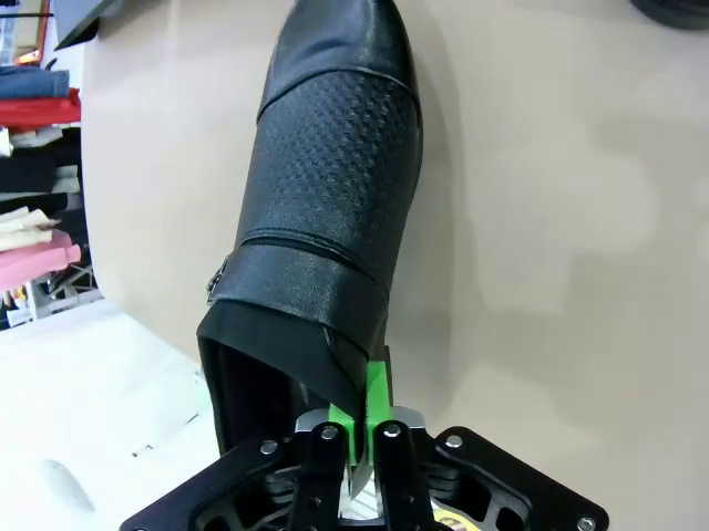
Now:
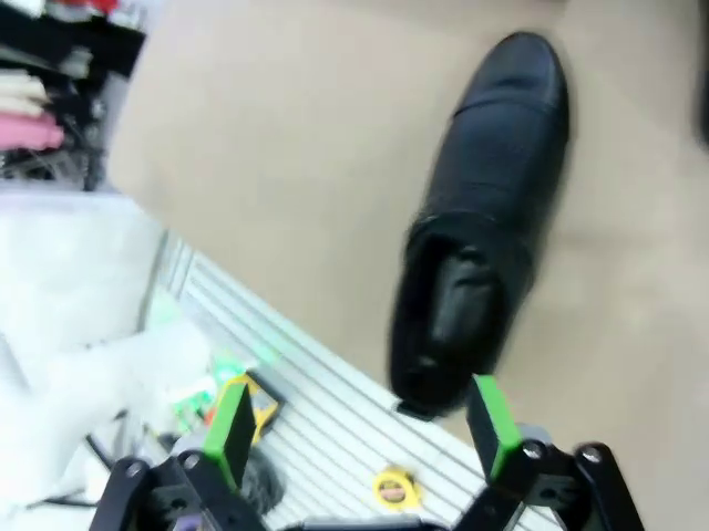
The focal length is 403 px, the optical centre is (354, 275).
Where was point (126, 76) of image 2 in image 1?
hidden
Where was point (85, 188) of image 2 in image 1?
hidden
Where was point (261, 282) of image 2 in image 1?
hidden
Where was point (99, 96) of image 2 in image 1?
hidden
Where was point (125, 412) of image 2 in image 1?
hidden
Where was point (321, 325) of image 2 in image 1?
hidden
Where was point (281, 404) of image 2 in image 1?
hidden
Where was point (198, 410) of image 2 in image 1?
hidden
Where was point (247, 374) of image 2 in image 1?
hidden
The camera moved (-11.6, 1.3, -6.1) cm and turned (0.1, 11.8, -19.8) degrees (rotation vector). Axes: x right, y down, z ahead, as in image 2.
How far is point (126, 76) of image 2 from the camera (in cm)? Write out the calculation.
Same point in image 1: hidden, so can't triangulate
Depth ≈ 125.0 cm
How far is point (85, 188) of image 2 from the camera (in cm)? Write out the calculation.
Same point in image 1: hidden, so can't triangulate
Depth ≈ 221.7 cm
